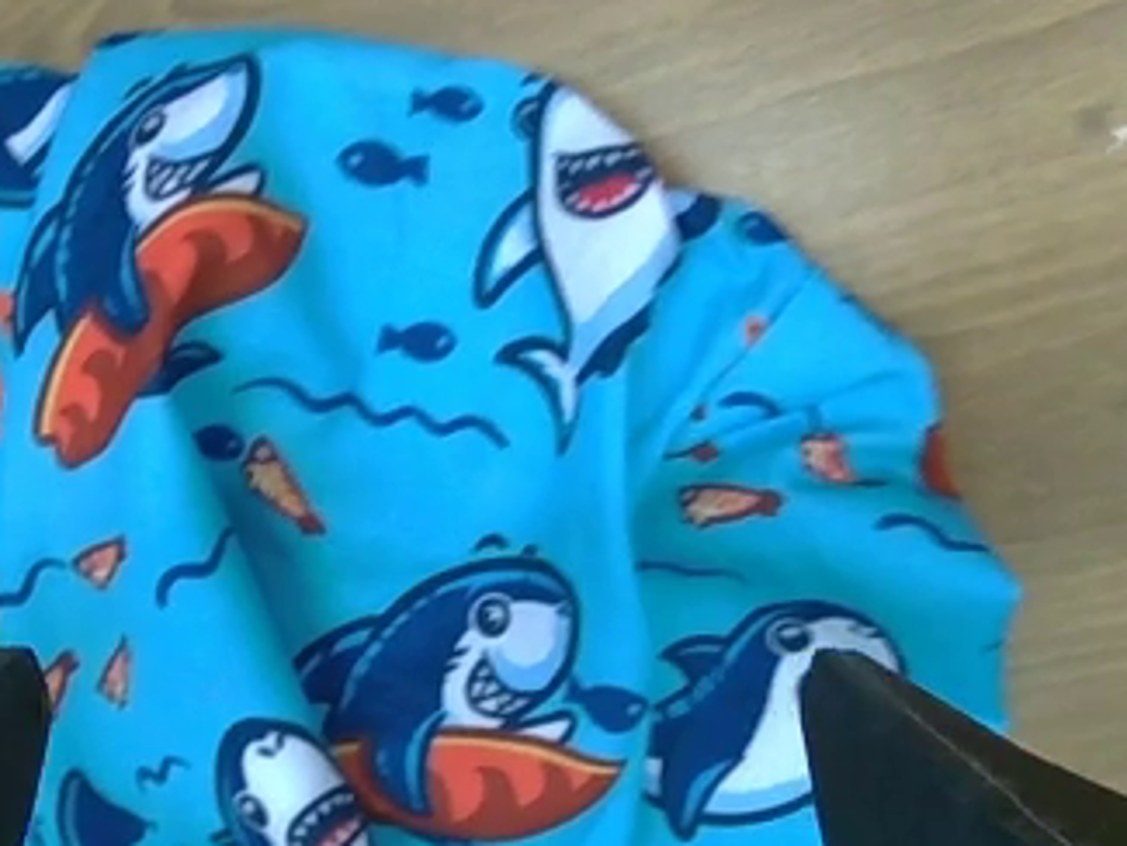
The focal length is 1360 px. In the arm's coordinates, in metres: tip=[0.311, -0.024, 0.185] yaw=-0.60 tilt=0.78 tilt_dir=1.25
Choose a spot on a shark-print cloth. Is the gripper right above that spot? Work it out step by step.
Shark-print cloth: at (424, 473)
Where the gripper would land: (603, 528)
Error right in the picture ≈ -0.042 m
Error up in the picture ≈ 0.008 m
Picture right, in the arm's axes = (cos(yaw), sin(yaw)) = (cos(-0.60), sin(-0.60)) = (0.825, -0.565)
Picture up, in the arm's axes = (-sin(yaw), cos(yaw)) = (0.565, 0.825)
Move = error right × picture right + error up × picture up = -0.042 × (0.825, -0.565) + 0.008 × (0.565, 0.825) = (-0.030, 0.030) m
Goal = tip + move = (0.311, -0.024) + (-0.030, 0.030) = (0.281, 0.006) m
Distance to move = √((-0.030)² + 0.030²) = 0.042 m
Lined up (within 0.02 m)? 0.042 ≥ 0.02, so no
